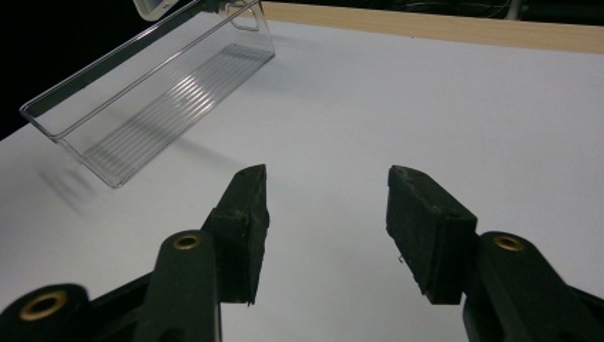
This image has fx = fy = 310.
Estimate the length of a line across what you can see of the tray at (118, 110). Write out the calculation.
Actual size ~ 25.0 cm
Opposite edges: (67, 148), (266, 26)
Apparent size = sqrt((266 - 67)**2 + (148 - 26)**2) = 233 px
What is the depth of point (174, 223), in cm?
25.7
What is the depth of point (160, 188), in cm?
28.7
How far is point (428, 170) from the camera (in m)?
0.235
